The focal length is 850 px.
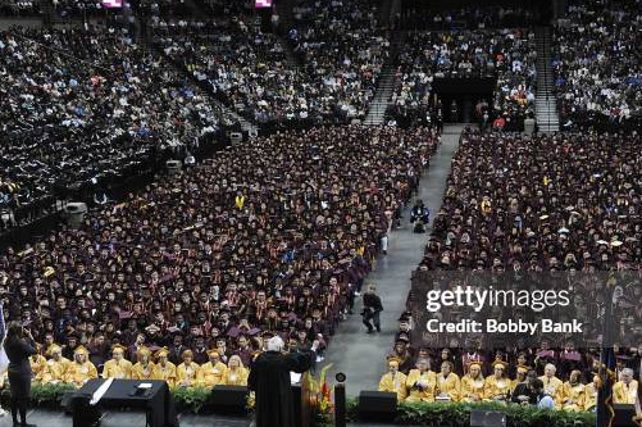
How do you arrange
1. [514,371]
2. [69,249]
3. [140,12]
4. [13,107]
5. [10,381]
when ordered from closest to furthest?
[10,381]
[514,371]
[69,249]
[13,107]
[140,12]

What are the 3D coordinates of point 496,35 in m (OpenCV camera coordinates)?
(11.16, -11.32, 53.72)

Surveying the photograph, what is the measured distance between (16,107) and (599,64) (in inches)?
1236

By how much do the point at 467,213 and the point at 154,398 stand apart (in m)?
14.6

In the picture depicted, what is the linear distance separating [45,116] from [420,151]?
16210mm

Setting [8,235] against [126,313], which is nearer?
[126,313]

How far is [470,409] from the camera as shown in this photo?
11.9 meters

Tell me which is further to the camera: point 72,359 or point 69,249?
point 69,249

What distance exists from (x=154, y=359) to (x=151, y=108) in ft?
99.2

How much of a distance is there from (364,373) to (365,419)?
14.7 ft

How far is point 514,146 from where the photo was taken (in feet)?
114

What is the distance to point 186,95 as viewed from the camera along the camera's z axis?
47606mm

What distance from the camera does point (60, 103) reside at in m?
39.1

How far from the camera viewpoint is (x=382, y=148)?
36.0 m

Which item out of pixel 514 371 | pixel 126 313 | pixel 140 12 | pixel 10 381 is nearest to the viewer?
pixel 10 381

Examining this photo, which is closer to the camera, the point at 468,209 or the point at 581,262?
the point at 581,262

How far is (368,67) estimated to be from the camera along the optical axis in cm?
5233

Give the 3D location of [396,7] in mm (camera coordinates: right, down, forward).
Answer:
(5396, -14714, 60455)

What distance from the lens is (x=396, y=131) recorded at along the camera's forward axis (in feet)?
132

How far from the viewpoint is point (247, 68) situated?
52782 millimetres

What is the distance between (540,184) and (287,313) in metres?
13.1

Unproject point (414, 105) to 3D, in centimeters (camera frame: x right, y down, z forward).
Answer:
(522, -600, 4718)

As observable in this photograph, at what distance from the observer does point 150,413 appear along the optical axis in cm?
1125
